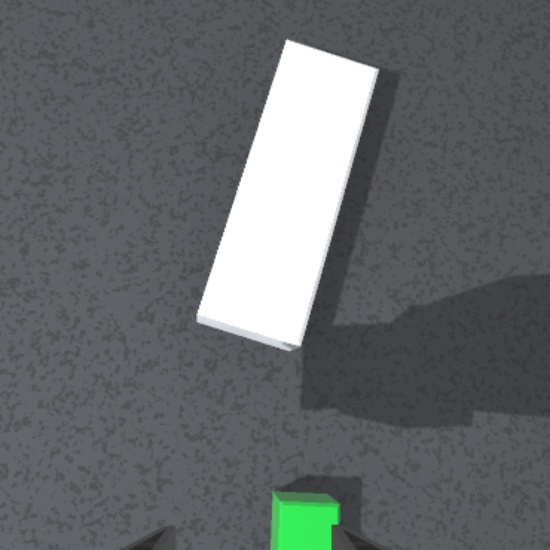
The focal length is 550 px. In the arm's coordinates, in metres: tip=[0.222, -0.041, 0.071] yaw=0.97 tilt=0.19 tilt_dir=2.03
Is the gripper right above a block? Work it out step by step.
Block: at (289, 198)
Where the gripper would land: (229, 479)
Gap right in the picture ≈ 0.020 m
Gap up in the picture ≈ 0.098 m
Picture right, in the arm's axes = (cos(yaw), sin(yaw)) = (cos(0.97), sin(0.97)) = (0.565, 0.825)
Picture up, in the arm's axes = (-sin(yaw), cos(yaw)) = (-0.825, 0.565)
Move = gap right · picture right + gap up · picture up = 0.020 · (0.565, 0.825) + 0.098 · (-0.825, 0.565) = (-0.070, 0.072) m
Target = tip + move = (0.222, -0.041) + (-0.070, 0.072) = (0.152, 0.031) m
Length of the move = √((-0.070)² + 0.072²) = 0.100 m
Lined up (within 0.02 m)? 0.100 ≥ 0.02, so no
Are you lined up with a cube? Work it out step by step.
Cube: at (302, 528)
Where the gripper would land: (229, 479)
Gap right in the picture ≈ 0.023 m
Gap up in the picture ≈ -0.014 m
Picture right, in the arm's axes = (cos(yaw), sin(yaw)) = (cos(0.97), sin(0.97)) = (0.565, 0.825)
Picture up, in the arm's axes = (-sin(yaw), cos(yaw)) = (-0.825, 0.565)
Move = gap right · picture right + gap up · picture up = 0.023 · (0.565, 0.825) + (-0.014) · (-0.825, 0.565) = (0.025, 0.011) m
Target = tip + move = (0.222, -0.041) + (0.025, 0.011) = (0.247, -0.030) m
Length of the move = √(0.025² + 0.011²) = 0.027 m
Lined up (within 0.02 m)? 0.027 ≥ 0.02, so no
